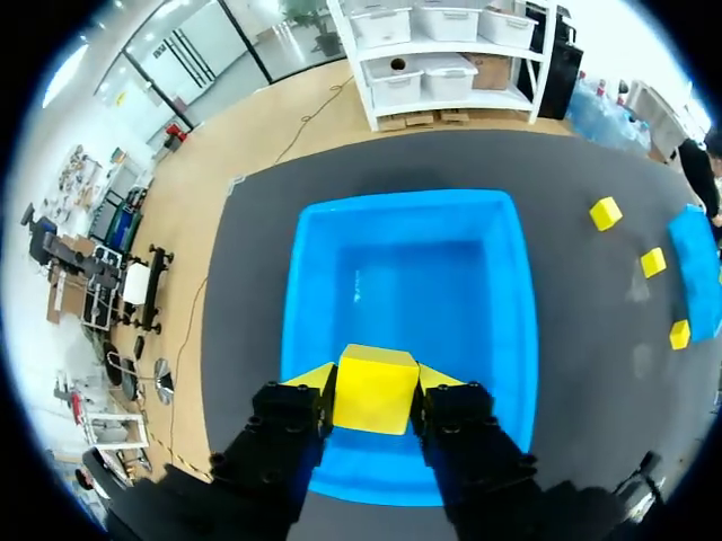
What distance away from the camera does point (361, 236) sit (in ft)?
0.722

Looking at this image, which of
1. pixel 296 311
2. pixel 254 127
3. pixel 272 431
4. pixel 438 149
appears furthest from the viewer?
pixel 254 127

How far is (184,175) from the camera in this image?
168.2 centimetres

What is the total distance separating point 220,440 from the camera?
20.5cm

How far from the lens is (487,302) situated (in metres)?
0.200

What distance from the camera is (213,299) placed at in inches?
10.62

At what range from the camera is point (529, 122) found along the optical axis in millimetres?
1109

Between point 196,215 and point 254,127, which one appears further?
point 254,127

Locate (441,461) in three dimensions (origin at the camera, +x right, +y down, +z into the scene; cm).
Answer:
(2.1, 5.6, 5.3)

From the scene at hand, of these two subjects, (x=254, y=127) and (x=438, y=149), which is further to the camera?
(x=254, y=127)

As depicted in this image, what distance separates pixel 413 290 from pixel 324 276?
0.271 ft

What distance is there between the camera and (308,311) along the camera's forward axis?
18.0 centimetres

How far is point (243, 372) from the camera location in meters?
0.228

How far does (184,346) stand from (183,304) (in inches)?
11.31

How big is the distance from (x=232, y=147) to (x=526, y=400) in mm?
2308

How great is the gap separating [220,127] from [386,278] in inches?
110.30

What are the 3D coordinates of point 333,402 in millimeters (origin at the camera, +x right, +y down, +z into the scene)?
(-17, 57, 94)

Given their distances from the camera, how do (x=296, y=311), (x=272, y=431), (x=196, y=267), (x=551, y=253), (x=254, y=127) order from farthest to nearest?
(x=254, y=127) → (x=196, y=267) → (x=551, y=253) → (x=296, y=311) → (x=272, y=431)

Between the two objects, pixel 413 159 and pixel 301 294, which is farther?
pixel 413 159

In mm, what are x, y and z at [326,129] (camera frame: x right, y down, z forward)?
(-310, -1004, 1384)

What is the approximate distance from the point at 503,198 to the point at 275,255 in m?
0.244

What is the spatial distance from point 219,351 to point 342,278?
0.187 metres

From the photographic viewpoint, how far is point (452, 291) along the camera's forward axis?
0.691ft
